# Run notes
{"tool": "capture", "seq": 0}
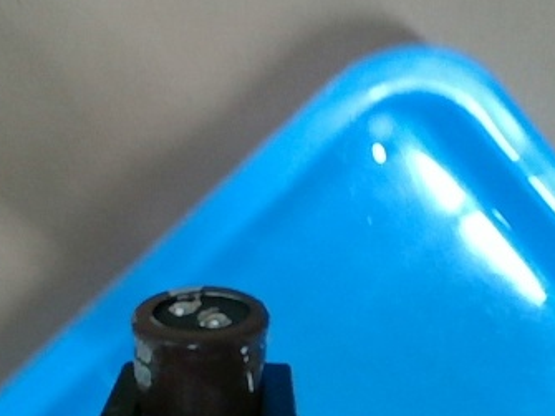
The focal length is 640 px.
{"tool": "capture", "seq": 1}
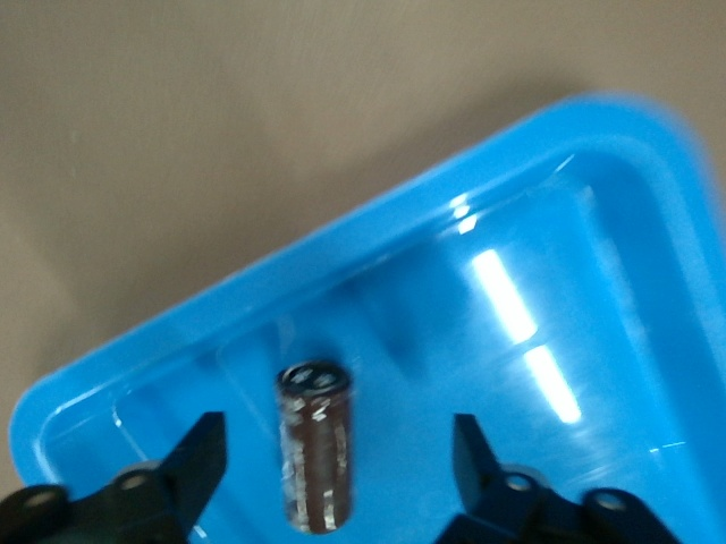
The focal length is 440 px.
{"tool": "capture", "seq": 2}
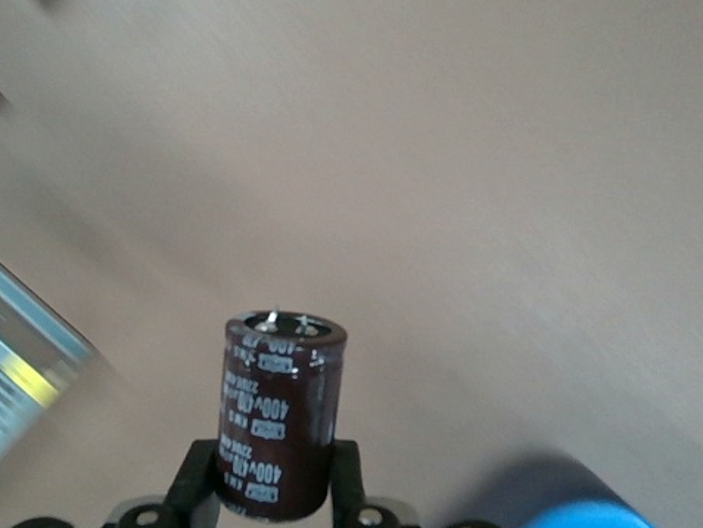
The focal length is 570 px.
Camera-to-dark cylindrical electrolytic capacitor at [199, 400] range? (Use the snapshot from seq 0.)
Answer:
It's 129 mm away.
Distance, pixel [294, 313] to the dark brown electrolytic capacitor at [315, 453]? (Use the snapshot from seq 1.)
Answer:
The distance is about 55 mm.
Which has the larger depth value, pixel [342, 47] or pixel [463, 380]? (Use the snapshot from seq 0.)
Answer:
The more distant is pixel [463, 380].
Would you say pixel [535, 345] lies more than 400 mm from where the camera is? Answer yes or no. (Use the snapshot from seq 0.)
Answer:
No.
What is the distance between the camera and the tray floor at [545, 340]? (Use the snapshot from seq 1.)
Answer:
I'd estimate 173 mm.
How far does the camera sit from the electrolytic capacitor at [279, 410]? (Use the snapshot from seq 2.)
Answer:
It's about 131 mm away.
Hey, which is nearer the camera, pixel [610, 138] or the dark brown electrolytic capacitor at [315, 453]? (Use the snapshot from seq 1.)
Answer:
Should be pixel [610, 138].
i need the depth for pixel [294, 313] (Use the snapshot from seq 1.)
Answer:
Somewhere near 173 mm.
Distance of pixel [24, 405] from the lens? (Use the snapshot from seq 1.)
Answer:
The depth is 158 mm.
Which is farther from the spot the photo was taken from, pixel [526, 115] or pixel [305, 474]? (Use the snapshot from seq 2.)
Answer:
Pixel [526, 115], it's more distant.
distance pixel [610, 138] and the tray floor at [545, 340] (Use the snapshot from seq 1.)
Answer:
The distance is about 80 mm.
